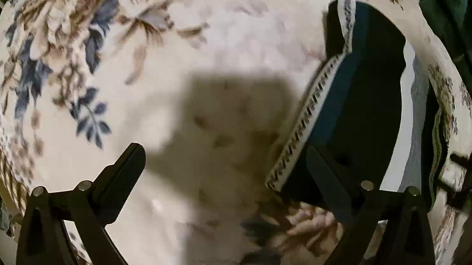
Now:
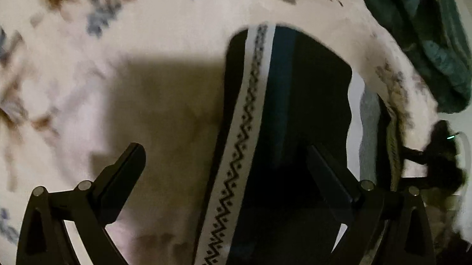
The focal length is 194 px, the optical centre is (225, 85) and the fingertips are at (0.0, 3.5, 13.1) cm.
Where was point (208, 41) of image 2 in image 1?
[315, 8]
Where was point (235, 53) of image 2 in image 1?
[332, 13]
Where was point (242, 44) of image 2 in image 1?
[335, 8]
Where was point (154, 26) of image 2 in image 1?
out of view
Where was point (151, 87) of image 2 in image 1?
[281, 25]
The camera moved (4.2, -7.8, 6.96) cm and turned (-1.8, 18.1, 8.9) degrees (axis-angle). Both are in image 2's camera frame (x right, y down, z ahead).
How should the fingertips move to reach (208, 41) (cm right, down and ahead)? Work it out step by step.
In image 1: (315, 8)
Lens distortion: too large to triangulate
Depth ≈ 16.7 cm
Right of the camera = (x - centre x) × depth / focal length = (208 - 225) × 16.7 / 194 = -1.5 cm
Down from the camera = (y - centre y) × depth / focal length = (41 - 85) × 16.7 / 194 = -3.8 cm
Offset = (right, down, depth) - fingertips = (-1.5, -3.8, 16.7) - (0.0, 3.5, 13.1) = (-1.5, -7.3, 3.6) cm
Would closing now pinch that exact spot? no
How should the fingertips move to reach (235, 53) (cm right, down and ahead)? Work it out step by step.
In image 1: (332, 13)
Lens distortion: too large to triangulate
Depth ≈ 16.0 cm
Right of the camera = (x - centre x) × depth / focal length = (235 - 225) × 16.0 / 194 = 0.8 cm
Down from the camera = (y - centre y) × depth / focal length = (53 - 85) × 16.0 / 194 = -2.6 cm
Offset = (right, down, depth) - fingertips = (0.8, -2.6, 16.0) - (0.0, 3.5, 13.1) = (0.8, -6.1, 2.9) cm
Would closing now pinch that exact spot? no
